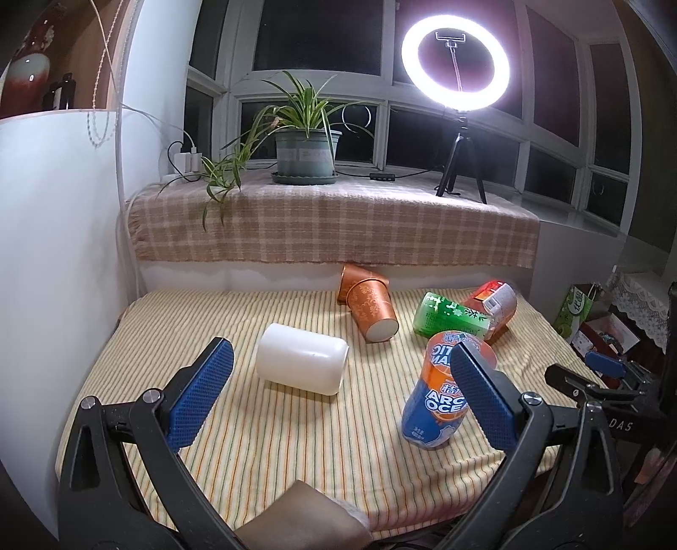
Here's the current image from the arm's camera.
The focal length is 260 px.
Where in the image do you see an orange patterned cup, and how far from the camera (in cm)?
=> (x=372, y=305), 38.2 cm
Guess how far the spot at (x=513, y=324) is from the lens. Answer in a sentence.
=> The spot at (x=513, y=324) has a depth from the camera of 42.3 cm.
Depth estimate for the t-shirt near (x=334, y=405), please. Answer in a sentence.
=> No t-shirt in view, so I can't say.
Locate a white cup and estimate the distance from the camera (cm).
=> (x=302, y=364), 26.2 cm
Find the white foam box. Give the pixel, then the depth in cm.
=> I don't see the white foam box anywhere in the frame.
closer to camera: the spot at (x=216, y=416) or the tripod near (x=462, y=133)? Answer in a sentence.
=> Of the spot at (x=216, y=416) and the tripod near (x=462, y=133), nearest the camera position is the spot at (x=216, y=416).
